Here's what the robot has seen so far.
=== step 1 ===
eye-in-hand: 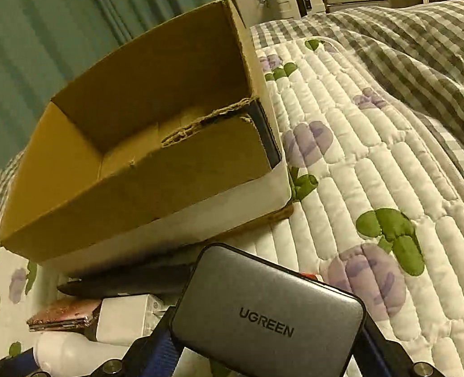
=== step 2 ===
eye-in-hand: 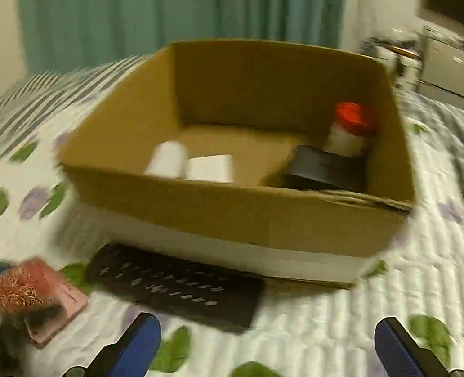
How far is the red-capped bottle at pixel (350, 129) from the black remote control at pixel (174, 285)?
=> ~0.186m
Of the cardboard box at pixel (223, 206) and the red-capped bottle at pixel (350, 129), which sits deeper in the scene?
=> The red-capped bottle is deeper.
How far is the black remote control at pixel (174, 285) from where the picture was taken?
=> It's roughly 0.189m from the lens.
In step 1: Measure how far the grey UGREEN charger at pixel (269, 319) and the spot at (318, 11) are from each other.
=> About 1.733m apart.
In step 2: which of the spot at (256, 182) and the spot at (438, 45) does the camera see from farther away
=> Farther: the spot at (438, 45)
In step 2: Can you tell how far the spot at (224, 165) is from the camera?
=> That's 0.254m.
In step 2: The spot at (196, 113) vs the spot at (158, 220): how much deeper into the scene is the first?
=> 0.165m more distance.
